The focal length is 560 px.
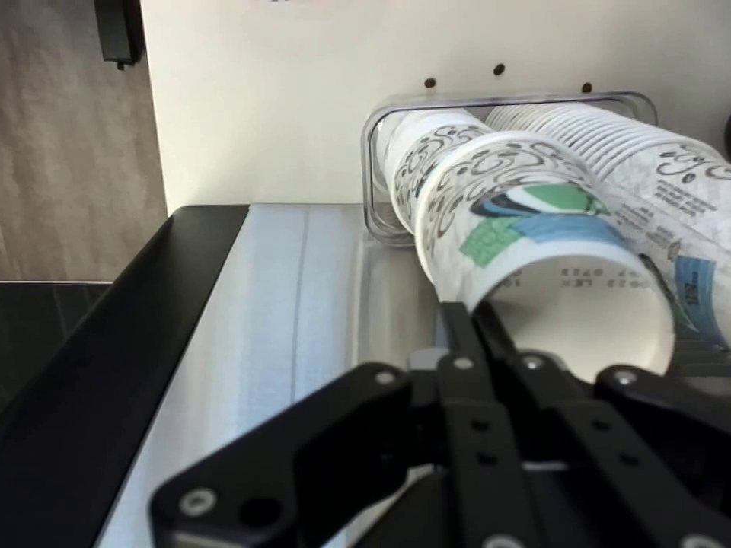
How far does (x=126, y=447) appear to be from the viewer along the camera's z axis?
0.233 meters

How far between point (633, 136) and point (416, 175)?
122 mm

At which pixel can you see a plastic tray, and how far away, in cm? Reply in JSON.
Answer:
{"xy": [370, 175], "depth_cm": 42.6}

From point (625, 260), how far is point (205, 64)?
42.4 centimetres

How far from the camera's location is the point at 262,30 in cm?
47.2

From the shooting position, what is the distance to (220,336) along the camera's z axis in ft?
1.040

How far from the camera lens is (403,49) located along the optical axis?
48.5 centimetres

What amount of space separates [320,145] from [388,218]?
12.9 centimetres

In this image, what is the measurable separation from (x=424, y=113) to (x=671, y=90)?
0.265m

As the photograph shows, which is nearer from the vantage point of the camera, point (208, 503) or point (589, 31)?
point (208, 503)

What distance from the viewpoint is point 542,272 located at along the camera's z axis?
0.161 metres

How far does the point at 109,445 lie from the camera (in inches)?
9.19

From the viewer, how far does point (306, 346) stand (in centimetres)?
31.9

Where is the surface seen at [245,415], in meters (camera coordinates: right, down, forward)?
(-0.056, 0.066, 0.260)

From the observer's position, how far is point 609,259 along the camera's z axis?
0.520ft

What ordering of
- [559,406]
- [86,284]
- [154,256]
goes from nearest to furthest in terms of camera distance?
[559,406] → [154,256] → [86,284]

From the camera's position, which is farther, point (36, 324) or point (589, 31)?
point (36, 324)

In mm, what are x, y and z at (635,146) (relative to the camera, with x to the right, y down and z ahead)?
(144, -68, 299)
